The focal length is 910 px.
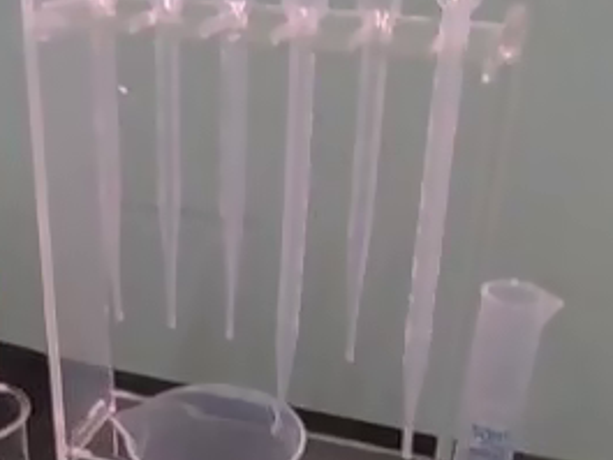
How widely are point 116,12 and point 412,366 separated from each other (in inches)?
6.25

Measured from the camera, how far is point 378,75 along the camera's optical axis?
11.61 inches

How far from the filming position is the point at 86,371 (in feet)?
1.17

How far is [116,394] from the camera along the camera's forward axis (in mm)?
391

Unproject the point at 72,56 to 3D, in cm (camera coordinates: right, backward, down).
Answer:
(-7.8, -30.3, -5.7)

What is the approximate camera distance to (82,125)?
315 mm

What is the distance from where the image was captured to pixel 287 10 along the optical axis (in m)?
0.29

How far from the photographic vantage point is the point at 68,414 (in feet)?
1.15

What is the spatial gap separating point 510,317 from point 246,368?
0.50 meters

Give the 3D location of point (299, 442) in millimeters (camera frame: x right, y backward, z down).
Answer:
(-2, -277, 66)

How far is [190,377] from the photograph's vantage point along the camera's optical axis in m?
0.74

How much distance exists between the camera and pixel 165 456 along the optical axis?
28.2 centimetres

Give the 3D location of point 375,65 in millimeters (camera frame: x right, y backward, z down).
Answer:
(21, -295, -51)

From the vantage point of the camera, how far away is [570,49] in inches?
22.01
